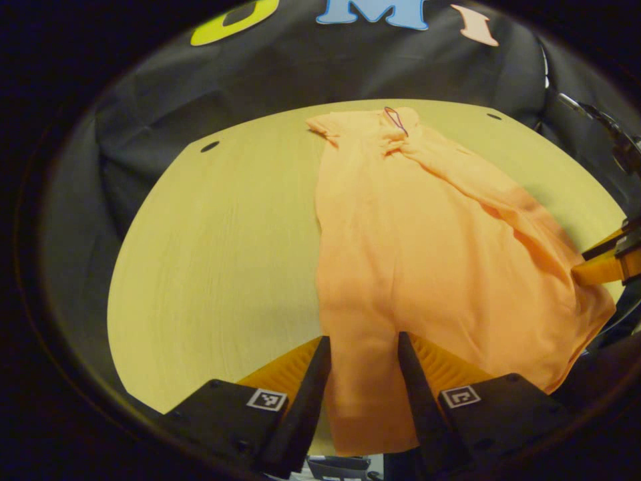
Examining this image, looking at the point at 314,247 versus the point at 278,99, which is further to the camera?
the point at 278,99

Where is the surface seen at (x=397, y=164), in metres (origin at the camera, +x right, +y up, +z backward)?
(0.099, 0.117, -0.256)

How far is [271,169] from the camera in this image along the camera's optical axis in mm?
311

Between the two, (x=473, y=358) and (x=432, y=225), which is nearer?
(x=473, y=358)

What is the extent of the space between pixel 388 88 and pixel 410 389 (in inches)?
31.39

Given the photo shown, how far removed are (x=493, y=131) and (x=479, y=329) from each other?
55.3 centimetres

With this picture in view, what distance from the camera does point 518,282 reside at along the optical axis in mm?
126

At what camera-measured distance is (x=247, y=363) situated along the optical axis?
0.141 m

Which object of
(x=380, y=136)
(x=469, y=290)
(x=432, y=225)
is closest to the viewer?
(x=469, y=290)

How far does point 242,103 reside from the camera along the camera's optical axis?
0.518m

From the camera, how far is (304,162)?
30.7 centimetres

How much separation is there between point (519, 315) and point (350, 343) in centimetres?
14.6

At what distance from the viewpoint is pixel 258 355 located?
0.144 meters

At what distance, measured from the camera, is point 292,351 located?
11.6cm

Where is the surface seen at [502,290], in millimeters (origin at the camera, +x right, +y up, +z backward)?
(151, -48, -127)

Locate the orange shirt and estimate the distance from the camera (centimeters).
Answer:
(429,247), 17.3 centimeters

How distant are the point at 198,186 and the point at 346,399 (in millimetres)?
406

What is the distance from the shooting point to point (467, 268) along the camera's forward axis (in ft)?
0.495
